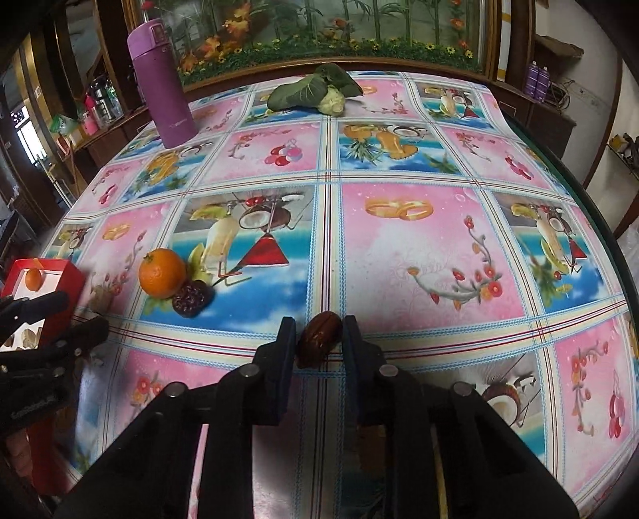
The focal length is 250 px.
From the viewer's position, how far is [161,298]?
0.464 ft

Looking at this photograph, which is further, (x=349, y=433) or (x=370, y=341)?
(x=370, y=341)

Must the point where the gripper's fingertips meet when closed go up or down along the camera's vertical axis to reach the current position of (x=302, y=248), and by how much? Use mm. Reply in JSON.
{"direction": "up", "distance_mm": 46}

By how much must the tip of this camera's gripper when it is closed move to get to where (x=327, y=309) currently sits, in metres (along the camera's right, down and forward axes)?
(0.005, -0.010, 0.008)

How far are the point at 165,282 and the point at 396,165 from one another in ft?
0.719

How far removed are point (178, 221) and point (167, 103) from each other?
0.770 feet

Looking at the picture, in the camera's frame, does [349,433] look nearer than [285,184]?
Yes

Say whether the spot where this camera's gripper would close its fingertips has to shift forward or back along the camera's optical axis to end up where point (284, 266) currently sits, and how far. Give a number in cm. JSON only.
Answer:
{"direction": "forward", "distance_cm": 2.9}

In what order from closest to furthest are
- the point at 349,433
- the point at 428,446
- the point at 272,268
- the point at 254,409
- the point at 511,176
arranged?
the point at 428,446, the point at 254,409, the point at 349,433, the point at 272,268, the point at 511,176

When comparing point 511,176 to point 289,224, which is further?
point 511,176

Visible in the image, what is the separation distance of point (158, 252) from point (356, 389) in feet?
0.474

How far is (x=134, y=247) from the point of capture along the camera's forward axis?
189 millimetres

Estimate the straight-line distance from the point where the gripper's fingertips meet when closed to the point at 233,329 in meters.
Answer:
0.050

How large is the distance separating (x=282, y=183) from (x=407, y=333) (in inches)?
6.32

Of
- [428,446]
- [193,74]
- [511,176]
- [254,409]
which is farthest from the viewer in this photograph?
[193,74]

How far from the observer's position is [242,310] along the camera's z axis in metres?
0.142

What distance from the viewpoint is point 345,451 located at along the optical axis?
9.1 cm

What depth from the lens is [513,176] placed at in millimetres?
204

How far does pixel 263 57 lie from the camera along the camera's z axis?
2.845ft

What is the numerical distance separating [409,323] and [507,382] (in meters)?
0.074

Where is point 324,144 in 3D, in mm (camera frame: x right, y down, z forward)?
(8, -132, 250)

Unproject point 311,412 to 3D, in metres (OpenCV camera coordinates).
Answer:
(-0.003, 0.073, 0.105)

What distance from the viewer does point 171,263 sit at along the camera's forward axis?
13.9 cm

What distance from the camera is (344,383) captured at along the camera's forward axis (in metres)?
0.112

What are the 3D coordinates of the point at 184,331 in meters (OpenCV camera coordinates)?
(-0.084, 0.043, 0.136)

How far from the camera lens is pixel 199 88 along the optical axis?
3.013ft

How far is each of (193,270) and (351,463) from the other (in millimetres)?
158
